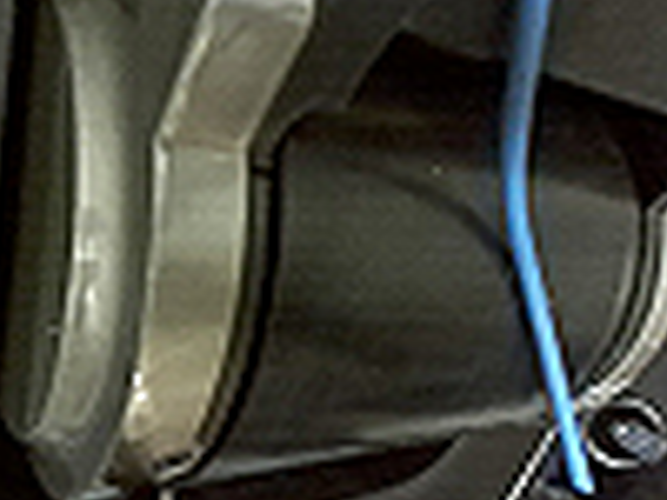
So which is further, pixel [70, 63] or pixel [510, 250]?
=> pixel [510, 250]
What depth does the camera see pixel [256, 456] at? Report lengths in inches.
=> 4.7 inches
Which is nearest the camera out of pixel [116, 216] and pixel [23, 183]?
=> pixel [116, 216]
